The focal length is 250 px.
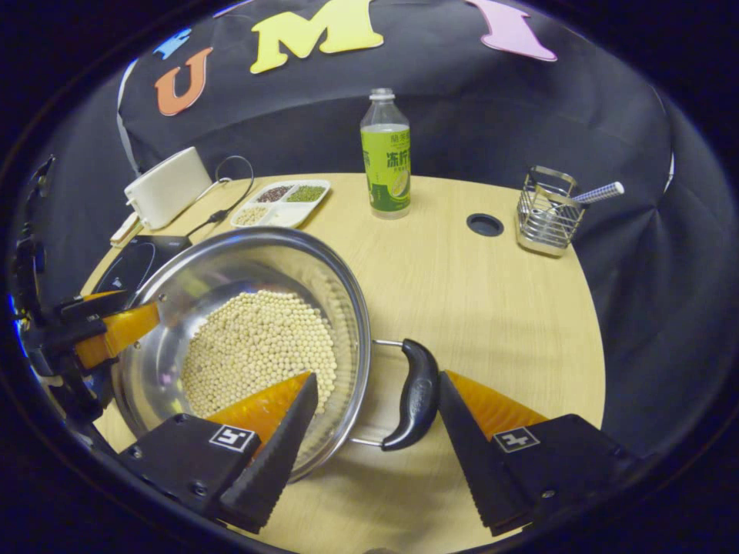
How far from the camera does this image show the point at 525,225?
0.274 meters

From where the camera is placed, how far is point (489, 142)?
0.426 m

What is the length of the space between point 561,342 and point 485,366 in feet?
0.325

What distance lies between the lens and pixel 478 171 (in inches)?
19.33

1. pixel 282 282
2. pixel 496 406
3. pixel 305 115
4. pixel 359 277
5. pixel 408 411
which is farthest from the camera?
pixel 305 115

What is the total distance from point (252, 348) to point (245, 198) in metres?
0.408

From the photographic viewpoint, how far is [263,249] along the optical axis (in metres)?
0.241

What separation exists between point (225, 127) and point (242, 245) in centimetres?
60.7

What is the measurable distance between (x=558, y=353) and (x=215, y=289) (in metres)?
0.394

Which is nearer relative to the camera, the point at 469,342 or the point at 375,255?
the point at 469,342

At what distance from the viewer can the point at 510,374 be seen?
18.5cm

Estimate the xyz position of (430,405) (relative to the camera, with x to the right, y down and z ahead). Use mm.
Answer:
(37, 89, 128)

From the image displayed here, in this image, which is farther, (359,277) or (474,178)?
(474,178)

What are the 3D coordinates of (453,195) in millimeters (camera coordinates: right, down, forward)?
(149, -168, 401)

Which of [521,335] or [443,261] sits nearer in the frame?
[521,335]

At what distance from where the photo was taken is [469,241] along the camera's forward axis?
1.028ft

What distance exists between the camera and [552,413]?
0.477ft

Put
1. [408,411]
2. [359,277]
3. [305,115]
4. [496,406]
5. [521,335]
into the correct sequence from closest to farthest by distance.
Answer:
1. [496,406]
2. [408,411]
3. [521,335]
4. [359,277]
5. [305,115]

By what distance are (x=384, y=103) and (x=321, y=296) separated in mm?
272

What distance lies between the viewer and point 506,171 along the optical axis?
0.466m

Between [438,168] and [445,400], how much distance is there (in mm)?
560

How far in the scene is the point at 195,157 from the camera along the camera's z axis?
0.465 m

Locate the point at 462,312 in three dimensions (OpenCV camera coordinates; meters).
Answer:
(0.097, 0.041, 0.241)
